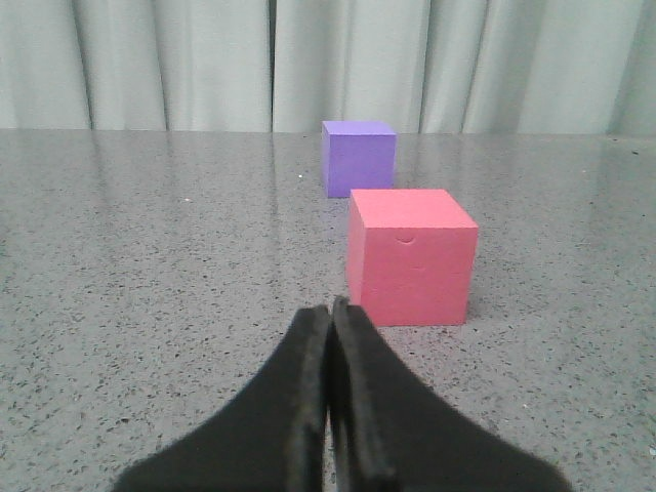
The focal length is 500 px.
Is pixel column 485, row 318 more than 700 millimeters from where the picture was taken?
Nope
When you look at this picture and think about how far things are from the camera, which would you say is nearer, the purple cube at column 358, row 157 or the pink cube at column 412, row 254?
pink cube
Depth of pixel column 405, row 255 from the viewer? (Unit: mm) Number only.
259
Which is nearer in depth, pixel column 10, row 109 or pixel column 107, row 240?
pixel column 107, row 240
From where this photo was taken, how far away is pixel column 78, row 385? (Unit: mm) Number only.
229
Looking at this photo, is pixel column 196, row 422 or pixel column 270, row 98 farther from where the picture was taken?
pixel column 270, row 98
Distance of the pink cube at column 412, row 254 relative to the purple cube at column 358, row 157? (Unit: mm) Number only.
206
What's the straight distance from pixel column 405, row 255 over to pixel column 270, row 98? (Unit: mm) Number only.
488
